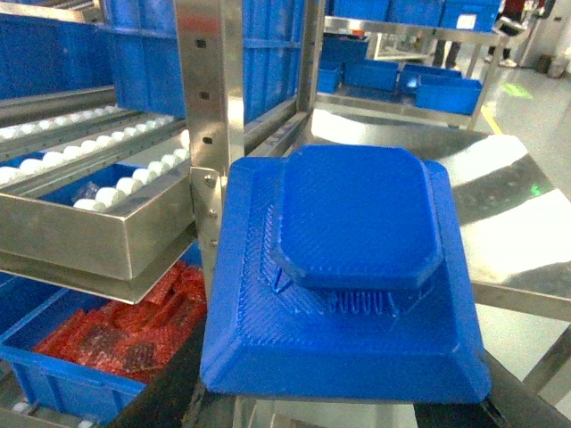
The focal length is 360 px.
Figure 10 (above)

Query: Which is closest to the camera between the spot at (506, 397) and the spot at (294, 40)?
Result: spot at (506, 397)
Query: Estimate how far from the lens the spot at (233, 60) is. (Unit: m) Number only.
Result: 0.367
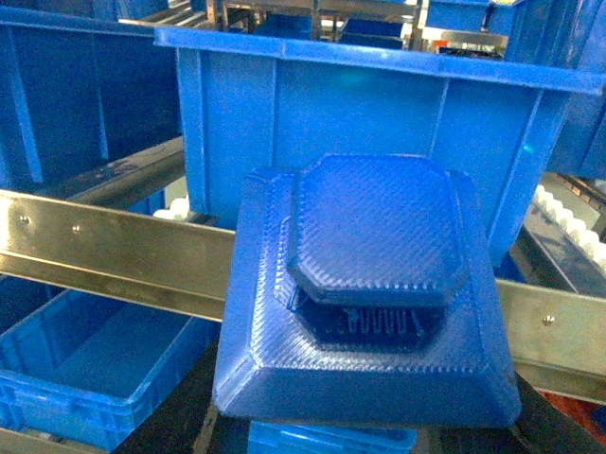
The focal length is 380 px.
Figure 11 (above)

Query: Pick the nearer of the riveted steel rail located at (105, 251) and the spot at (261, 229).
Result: spot at (261, 229)
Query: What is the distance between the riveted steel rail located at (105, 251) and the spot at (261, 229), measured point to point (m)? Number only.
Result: 0.338
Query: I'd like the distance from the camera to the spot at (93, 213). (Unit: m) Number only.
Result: 0.340
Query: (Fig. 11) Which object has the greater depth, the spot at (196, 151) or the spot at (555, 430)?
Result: spot at (196, 151)
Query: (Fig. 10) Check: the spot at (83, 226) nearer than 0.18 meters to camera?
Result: no
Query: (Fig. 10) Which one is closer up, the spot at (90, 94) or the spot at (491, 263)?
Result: spot at (491, 263)
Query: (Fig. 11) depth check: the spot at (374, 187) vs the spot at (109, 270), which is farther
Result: spot at (109, 270)
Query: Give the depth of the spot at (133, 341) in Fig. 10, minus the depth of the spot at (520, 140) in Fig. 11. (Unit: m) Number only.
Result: 0.480
